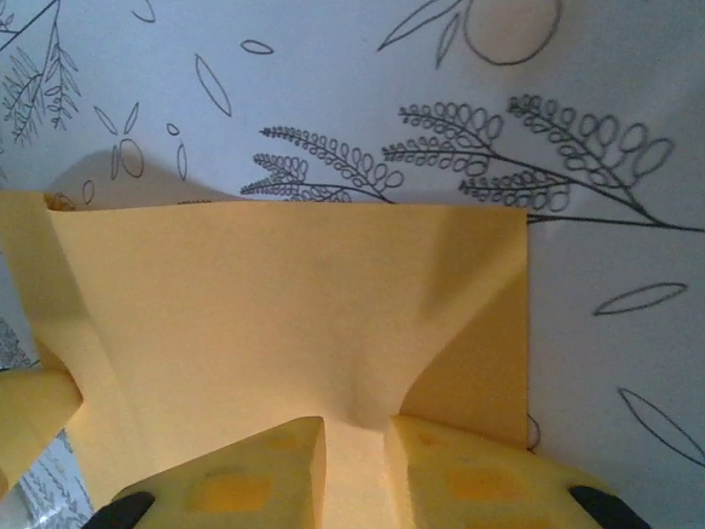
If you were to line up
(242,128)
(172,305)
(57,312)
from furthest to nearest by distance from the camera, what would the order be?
(57,312), (172,305), (242,128)

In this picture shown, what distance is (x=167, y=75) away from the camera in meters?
0.095

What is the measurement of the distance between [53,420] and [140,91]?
130 millimetres

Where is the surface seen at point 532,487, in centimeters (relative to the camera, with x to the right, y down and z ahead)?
(2.4, 3.0, 6.4)

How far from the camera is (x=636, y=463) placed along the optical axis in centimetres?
6.7

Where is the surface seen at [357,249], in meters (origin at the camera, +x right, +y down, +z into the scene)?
(0.001, -0.003, 0.082)

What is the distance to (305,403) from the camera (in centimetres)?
10.3

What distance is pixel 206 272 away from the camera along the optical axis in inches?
4.22

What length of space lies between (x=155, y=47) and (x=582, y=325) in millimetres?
93

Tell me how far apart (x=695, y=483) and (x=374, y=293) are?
53 mm

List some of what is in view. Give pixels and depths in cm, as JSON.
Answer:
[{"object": "sheet", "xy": [278, 306], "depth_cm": 9.7}]

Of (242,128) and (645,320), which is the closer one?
(645,320)

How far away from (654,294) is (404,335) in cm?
3.8

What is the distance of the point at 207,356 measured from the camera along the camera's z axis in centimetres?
11.8

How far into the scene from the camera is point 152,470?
0.164m

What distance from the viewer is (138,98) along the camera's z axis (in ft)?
0.335

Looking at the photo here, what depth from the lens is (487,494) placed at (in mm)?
66

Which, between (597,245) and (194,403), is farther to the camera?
(194,403)
